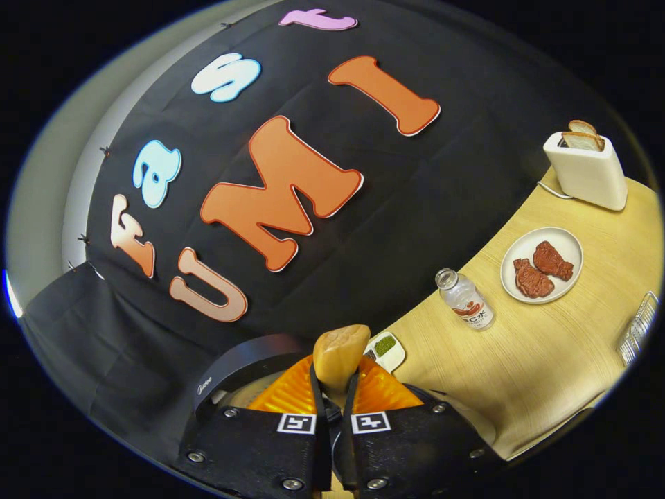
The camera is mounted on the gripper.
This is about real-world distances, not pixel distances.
* **Distance (the point at (320, 242), the point at (364, 366)):** 0.475 meters
* **true distance the point at (193, 384) to the point at (316, 227):** 0.845 meters
* **camera-to-point at (316, 227) distance:** 0.554 meters
